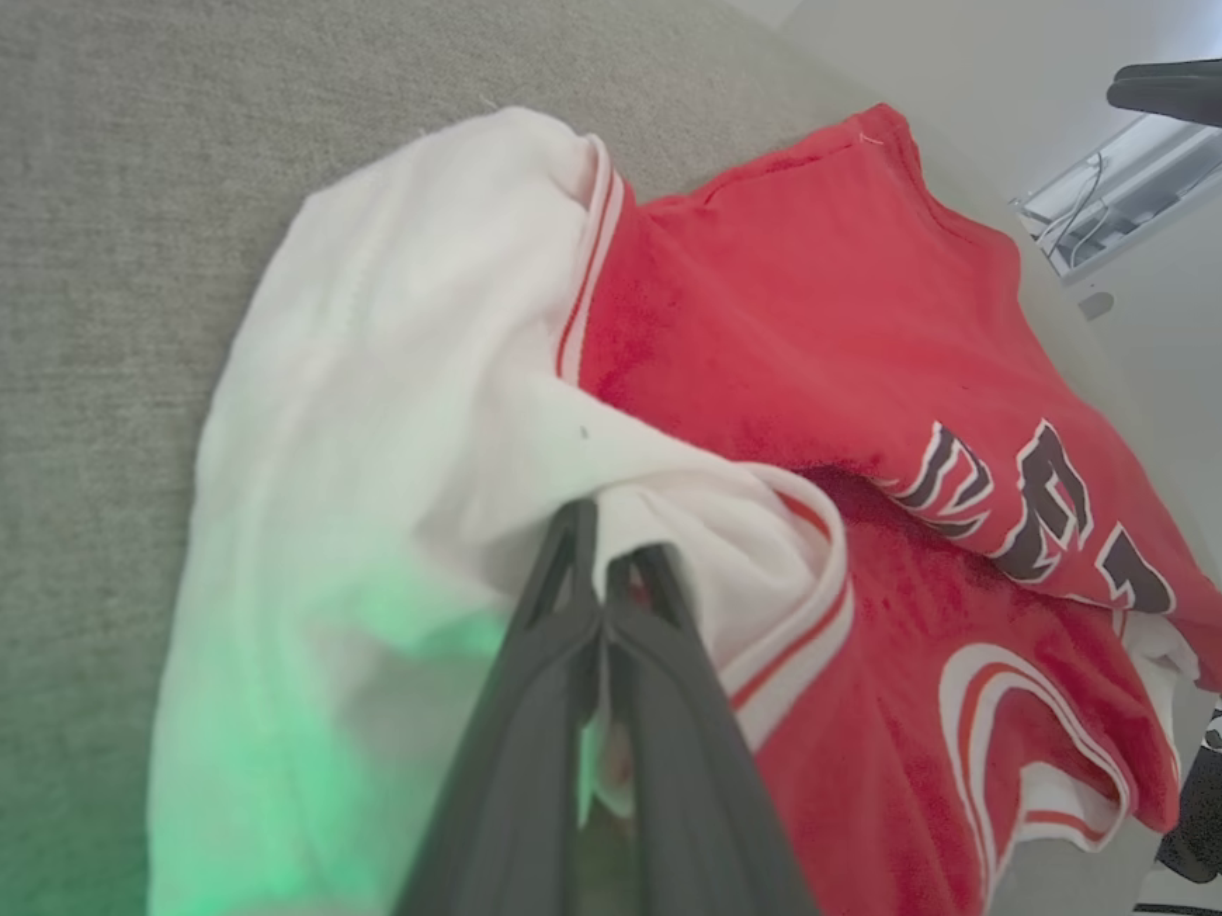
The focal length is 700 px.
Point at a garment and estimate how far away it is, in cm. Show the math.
Position in the image: (804, 329)
Edge pixels: (741, 167), (1070, 839)
Size in the image = √((1070 - 741)² + (839 - 167)²) = 748 px
True size ≈ 23.3 cm
Depth = focal length × true size / size in the image = 700 × 23.3 / 748 = 21.8 cm
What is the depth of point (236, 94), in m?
0.145
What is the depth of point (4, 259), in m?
0.104
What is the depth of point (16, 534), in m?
0.090
